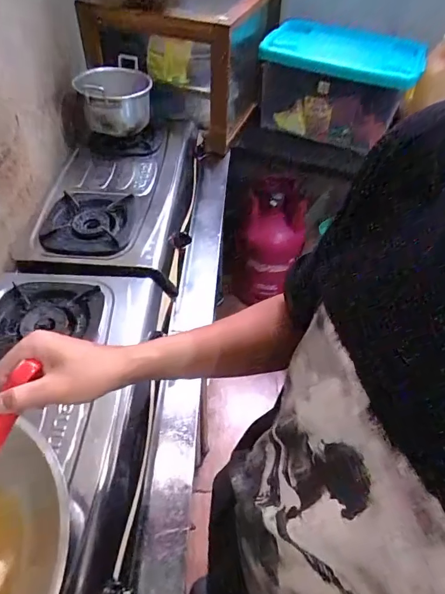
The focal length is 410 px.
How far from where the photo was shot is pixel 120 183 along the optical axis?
1.13 m

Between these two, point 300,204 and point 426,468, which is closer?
point 426,468

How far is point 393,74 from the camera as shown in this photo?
4.427 feet

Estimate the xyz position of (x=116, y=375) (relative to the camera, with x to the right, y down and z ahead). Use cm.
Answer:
(-10.5, 7.8, 40.3)

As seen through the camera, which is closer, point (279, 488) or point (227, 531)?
point (279, 488)

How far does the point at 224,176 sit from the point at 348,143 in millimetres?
483

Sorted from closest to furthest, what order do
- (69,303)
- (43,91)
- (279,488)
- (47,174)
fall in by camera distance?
(279,488) → (69,303) → (47,174) → (43,91)

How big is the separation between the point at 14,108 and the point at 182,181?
1.649 ft

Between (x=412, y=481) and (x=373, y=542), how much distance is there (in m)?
0.06

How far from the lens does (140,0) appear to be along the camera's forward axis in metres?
1.17

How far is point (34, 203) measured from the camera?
108.3 cm

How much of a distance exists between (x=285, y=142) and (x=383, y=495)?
1502mm

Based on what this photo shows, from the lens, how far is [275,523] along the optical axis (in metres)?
0.34

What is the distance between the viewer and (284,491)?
35.3 centimetres

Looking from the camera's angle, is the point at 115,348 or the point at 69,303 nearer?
the point at 115,348

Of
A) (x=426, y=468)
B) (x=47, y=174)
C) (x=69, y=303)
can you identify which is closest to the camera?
(x=426, y=468)

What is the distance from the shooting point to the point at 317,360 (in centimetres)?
30.0

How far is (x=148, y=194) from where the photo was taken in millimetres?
1107

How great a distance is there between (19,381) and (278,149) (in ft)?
4.59

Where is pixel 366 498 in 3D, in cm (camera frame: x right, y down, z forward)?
(8.9, 12.4, 25.2)

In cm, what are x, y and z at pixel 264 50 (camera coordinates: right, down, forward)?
(14.3, -84.3, 140.0)

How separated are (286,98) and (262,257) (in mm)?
631

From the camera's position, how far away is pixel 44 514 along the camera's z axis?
52.6cm
